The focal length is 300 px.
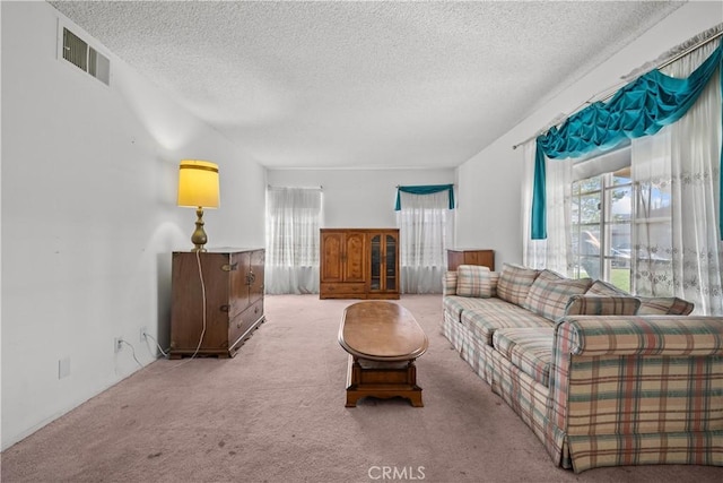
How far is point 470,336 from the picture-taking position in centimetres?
249

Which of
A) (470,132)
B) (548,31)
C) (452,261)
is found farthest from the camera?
(452,261)

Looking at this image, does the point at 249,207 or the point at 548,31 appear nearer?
the point at 548,31

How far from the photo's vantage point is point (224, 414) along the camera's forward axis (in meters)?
1.80

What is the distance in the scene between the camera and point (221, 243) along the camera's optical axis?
3822 millimetres

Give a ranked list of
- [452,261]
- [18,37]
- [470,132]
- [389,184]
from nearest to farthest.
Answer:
[18,37], [470,132], [452,261], [389,184]

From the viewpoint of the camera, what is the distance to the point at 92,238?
202cm

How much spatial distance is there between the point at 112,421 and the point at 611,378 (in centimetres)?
262

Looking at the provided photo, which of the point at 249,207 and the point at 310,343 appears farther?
the point at 249,207

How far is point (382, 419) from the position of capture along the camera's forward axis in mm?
1755

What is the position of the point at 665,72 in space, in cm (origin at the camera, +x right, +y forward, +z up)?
(183, 182, 101)

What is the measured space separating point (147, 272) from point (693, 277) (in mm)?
3760

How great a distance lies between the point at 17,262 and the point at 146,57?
1630 millimetres

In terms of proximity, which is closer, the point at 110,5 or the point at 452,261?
the point at 110,5

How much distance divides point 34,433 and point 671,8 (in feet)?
14.1

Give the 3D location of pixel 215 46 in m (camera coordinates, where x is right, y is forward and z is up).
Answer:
(-1.02, 2.11, 1.35)

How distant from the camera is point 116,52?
2193mm

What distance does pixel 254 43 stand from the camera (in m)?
2.07

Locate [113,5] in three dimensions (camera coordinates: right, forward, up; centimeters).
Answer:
(-144, 176, 137)

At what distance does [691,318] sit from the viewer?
1.37 metres

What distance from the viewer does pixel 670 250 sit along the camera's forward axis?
5.90 ft

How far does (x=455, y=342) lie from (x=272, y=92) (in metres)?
2.86

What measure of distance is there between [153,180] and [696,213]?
377cm
